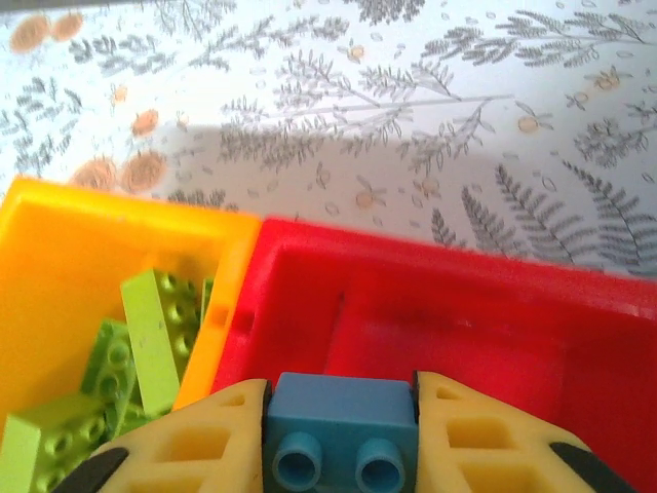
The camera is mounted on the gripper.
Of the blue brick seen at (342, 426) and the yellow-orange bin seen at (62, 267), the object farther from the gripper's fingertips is the yellow-orange bin.
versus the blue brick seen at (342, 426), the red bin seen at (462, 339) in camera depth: farther
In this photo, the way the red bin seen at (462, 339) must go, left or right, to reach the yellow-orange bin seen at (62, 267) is left.
